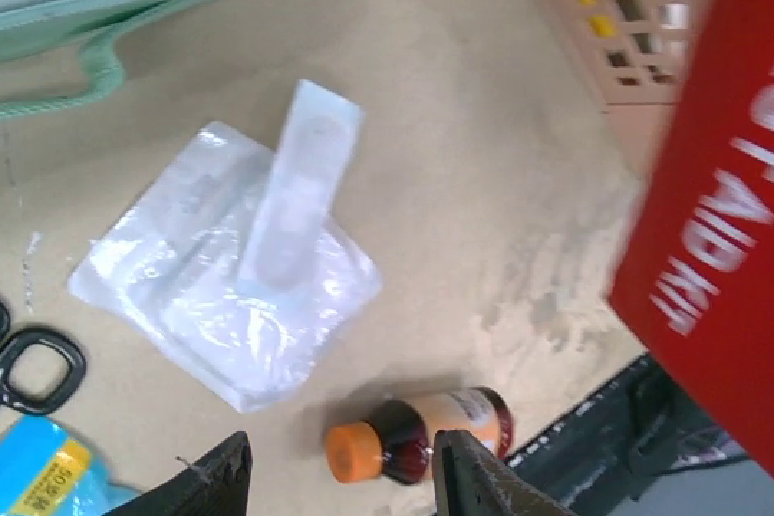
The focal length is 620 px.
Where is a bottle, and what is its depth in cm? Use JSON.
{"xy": [379, 447], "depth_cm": 30.1}
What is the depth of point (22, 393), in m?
0.233
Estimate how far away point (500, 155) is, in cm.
33.5
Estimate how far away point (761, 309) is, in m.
0.154
